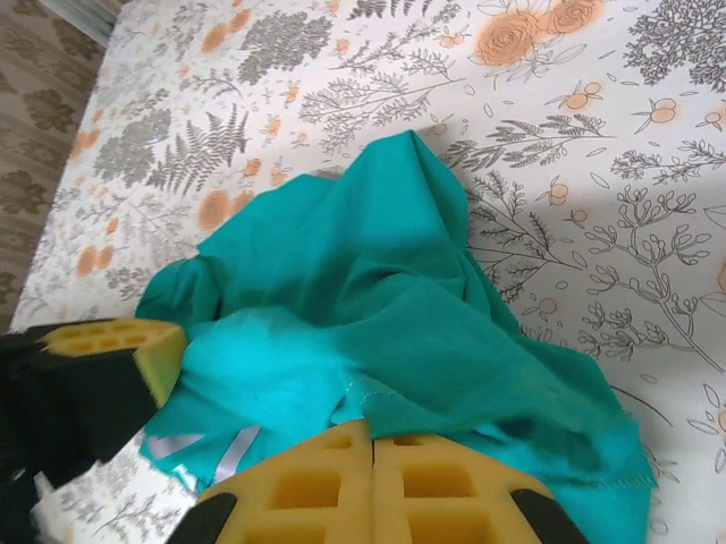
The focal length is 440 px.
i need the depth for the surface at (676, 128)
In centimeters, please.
About 24 cm.
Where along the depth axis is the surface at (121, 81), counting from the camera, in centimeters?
About 62 cm.
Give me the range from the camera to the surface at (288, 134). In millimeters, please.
About 399 mm.
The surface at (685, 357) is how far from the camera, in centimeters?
About 21 cm.
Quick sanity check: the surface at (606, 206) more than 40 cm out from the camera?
No.
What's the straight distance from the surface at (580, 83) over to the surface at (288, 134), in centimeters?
About 24 cm.
